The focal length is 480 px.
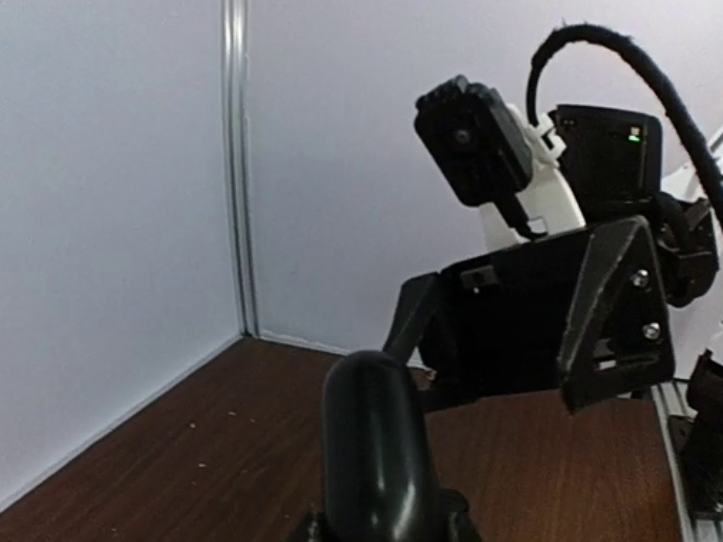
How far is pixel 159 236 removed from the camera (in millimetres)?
692

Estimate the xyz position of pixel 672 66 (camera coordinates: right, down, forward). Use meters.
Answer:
(0.426, -0.287, 0.529)

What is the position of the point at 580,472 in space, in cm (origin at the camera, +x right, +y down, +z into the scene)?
(25.5, 23.4, 48.7)

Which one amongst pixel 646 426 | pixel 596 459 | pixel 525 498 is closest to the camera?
pixel 525 498

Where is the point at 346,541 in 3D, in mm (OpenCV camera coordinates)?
(-3, 47, 75)

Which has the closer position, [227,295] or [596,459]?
[596,459]

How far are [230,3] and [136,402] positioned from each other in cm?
67.6

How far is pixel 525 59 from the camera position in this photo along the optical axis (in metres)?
0.613

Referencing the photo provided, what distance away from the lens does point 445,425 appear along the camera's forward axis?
1.959 feet

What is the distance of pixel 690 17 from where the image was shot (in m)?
0.495

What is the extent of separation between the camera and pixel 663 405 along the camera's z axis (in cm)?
59.7

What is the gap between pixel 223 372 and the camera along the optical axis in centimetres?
73.6

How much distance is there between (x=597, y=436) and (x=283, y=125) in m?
0.688

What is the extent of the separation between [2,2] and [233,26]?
42.9 centimetres

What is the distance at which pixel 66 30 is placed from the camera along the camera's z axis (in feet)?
1.567

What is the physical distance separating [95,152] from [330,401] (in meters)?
0.602

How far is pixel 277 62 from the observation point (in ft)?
2.512

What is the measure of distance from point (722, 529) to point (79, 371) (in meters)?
0.799

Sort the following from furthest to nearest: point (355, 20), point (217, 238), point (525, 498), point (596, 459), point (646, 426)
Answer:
point (217, 238) > point (355, 20) > point (646, 426) > point (596, 459) > point (525, 498)

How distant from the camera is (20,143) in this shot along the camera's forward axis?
1.489ft

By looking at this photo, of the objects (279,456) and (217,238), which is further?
(217,238)

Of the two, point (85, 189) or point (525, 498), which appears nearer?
point (525, 498)

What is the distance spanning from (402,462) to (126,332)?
2.162ft
